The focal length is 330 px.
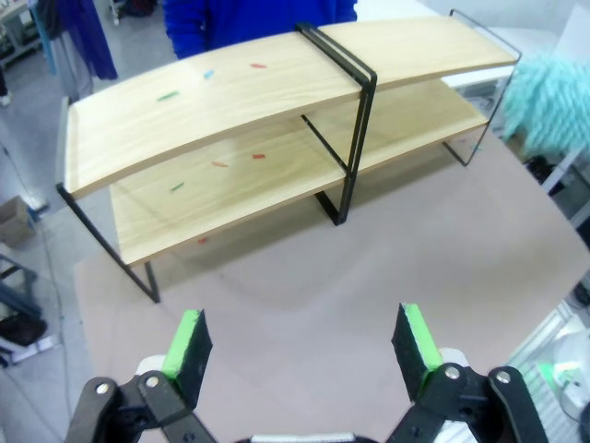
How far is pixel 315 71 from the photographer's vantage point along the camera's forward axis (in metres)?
0.440

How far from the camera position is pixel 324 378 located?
547 mm

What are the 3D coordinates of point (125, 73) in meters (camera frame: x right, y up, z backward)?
(-1.341, 1.213, -2.228)

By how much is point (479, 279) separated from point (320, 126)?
0.468 m

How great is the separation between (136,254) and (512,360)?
34.44 inches

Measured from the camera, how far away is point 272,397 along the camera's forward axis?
1.737 feet

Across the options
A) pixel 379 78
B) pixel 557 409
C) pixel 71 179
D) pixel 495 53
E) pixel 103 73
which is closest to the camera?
pixel 71 179

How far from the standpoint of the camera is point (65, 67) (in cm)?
177.4

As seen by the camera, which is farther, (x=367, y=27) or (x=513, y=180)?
(x=513, y=180)

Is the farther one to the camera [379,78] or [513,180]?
[513,180]

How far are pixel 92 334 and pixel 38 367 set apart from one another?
3.984 feet

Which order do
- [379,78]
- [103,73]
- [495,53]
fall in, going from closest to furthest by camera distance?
[379,78] → [495,53] → [103,73]

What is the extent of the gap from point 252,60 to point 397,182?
46.5cm

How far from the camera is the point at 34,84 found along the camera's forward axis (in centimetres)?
230.4

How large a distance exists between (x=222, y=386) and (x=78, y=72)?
7.609 feet

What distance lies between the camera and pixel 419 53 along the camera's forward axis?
48.6 centimetres

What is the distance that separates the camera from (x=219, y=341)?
1.902 ft

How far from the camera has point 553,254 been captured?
2.203 feet

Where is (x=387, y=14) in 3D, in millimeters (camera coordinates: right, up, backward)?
(429, 978, -1287)

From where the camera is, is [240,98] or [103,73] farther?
[103,73]

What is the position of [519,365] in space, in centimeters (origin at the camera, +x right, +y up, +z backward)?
(57.3, -35.3, -66.4)

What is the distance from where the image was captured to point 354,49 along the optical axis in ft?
1.562

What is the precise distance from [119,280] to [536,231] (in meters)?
1.000
